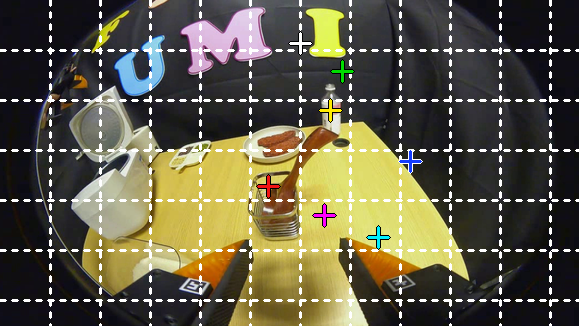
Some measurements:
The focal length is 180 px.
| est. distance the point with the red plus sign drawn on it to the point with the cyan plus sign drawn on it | 23.3 cm |
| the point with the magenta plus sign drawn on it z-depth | 31.7 cm |
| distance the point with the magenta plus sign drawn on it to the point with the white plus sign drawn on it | 69.0 cm |
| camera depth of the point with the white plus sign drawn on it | 54.4 cm |
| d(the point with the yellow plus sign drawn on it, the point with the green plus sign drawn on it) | 31.7 cm |
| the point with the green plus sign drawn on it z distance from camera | 63.4 cm |
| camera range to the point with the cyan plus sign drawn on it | 25.4 cm |
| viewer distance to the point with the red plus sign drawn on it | 33.4 cm |
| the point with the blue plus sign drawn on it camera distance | 72.6 cm |
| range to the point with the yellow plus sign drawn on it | 49.6 cm |
